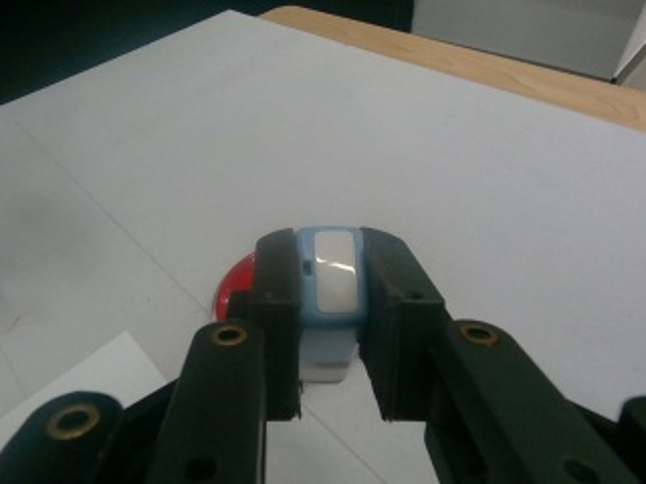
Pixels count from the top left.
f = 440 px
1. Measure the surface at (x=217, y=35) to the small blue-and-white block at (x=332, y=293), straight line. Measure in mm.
My estimate is 485 millimetres.
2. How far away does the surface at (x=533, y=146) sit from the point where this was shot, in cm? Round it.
I'd estimate 31 centimetres.
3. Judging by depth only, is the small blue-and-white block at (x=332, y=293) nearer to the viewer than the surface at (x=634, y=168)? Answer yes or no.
Yes
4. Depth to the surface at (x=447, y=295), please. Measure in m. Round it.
Roughly 0.23 metres from the viewpoint.
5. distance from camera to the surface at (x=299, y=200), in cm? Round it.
29 centimetres, roughly.
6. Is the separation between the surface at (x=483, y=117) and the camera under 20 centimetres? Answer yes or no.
No
